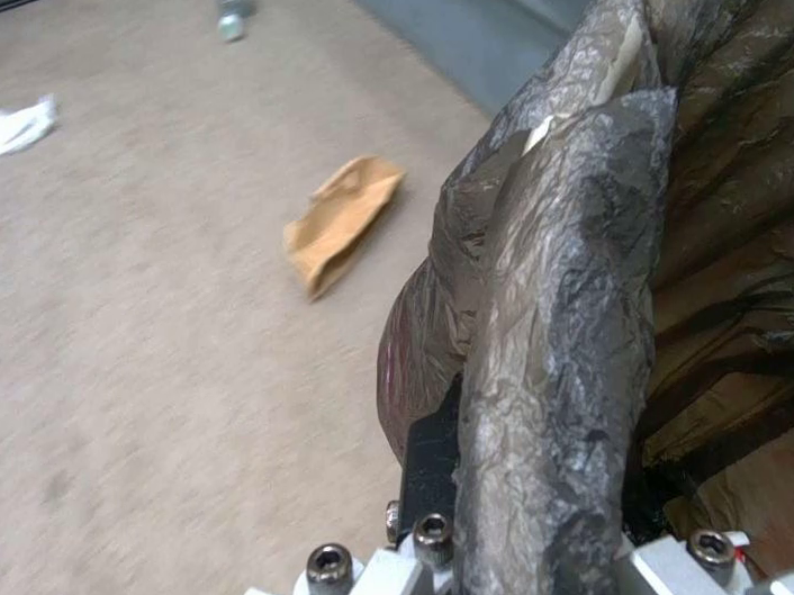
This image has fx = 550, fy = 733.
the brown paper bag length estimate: 8 in.
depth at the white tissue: 39 in.
